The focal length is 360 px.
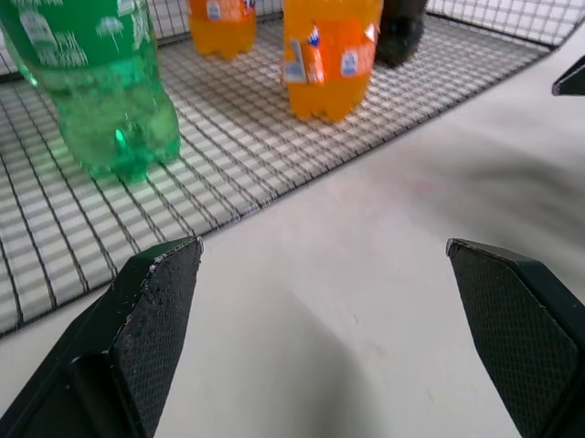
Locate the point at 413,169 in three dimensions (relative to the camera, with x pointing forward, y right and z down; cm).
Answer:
(21.0, 7.1, -3.0)

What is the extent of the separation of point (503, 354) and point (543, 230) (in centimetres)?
12.5

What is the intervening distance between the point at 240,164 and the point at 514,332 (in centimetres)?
17.2

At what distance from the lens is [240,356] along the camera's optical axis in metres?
0.129

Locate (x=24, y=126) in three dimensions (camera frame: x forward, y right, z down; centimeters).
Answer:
(24.1, -18.1, -6.4)

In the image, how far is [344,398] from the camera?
11.8 centimetres

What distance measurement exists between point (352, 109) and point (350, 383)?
187 millimetres

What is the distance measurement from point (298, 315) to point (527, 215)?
0.421 ft

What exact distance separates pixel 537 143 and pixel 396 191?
0.113m

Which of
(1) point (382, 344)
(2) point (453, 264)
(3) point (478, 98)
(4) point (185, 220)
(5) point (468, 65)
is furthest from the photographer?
(5) point (468, 65)

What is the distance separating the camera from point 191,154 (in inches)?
8.75

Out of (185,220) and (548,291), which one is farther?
(185,220)

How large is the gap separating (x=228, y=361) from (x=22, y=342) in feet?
0.254

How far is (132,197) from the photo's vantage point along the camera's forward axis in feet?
0.637

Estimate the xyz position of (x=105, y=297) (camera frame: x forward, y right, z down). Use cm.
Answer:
(6.6, -3.4, 1.4)

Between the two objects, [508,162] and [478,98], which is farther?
[478,98]

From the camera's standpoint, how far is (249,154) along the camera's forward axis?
222mm

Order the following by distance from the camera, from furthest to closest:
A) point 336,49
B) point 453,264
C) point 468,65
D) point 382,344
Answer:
point 468,65
point 336,49
point 382,344
point 453,264

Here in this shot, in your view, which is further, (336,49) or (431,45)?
(431,45)

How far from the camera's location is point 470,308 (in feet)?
0.298

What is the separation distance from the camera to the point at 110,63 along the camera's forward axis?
0.511ft

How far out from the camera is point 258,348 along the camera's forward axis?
13.1 centimetres

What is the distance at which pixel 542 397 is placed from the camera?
64 millimetres
